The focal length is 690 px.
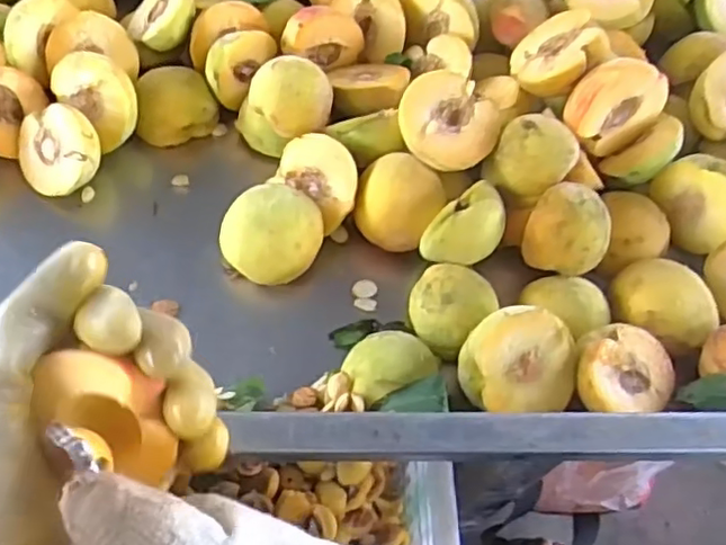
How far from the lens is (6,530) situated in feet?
0.81

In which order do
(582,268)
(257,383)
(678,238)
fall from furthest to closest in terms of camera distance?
1. (678,238)
2. (582,268)
3. (257,383)

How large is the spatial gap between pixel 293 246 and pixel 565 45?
0.24 m

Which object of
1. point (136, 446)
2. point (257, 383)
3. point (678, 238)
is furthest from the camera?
point (678, 238)

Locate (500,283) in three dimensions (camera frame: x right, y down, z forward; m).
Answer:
(0.102, 0.008, 0.516)

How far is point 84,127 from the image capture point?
17.39 inches

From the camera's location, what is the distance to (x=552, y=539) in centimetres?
76.0

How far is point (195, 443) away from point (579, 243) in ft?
0.87

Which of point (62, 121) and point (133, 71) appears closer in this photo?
point (62, 121)

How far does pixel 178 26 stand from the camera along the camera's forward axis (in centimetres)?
49.3

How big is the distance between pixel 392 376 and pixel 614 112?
0.786ft

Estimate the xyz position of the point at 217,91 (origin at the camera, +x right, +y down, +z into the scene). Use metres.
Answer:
(-0.105, -0.130, 0.492)

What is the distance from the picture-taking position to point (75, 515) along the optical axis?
0.764 feet

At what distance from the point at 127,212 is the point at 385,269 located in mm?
181

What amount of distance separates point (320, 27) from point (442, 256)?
196mm

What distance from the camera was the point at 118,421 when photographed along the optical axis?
0.26 m

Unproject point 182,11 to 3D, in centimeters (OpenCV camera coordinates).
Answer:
(-13.1, -18.9, 49.3)

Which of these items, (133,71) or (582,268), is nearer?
(582,268)

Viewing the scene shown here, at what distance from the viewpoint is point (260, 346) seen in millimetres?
419

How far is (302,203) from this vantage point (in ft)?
1.40

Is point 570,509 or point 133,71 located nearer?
point 133,71

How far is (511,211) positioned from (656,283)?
0.10 metres

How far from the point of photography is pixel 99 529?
0.755 ft
